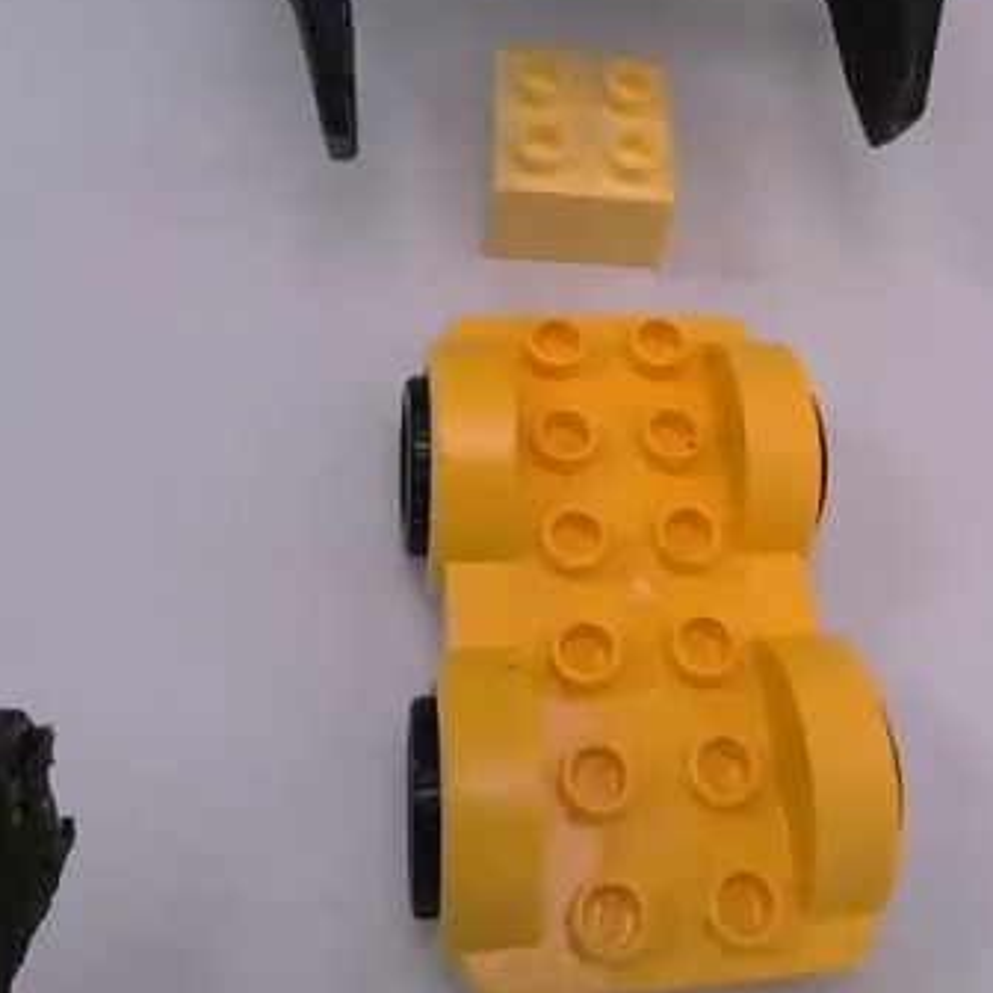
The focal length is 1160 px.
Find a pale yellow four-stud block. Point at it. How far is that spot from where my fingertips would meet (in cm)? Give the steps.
Where the fingertips would meet: at (615, 772), depth ≈ 9.5 cm
Pale yellow four-stud block: at (577, 169), depth ≈ 20.4 cm
Ahead = object depth - fingertip depth = 20.4 - 9.5 = 10.9 cm
Right of the fingertips ≈ -0.6 cm
Down from the fingertips ≈ -6.6 cm
Total distance = √(ahead² + right² + down²) = √(10.9² + (-0.6)² + (-6.6)²) = 12.8 cm
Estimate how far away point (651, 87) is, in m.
0.215
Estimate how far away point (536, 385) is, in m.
0.176
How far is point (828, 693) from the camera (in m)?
0.146
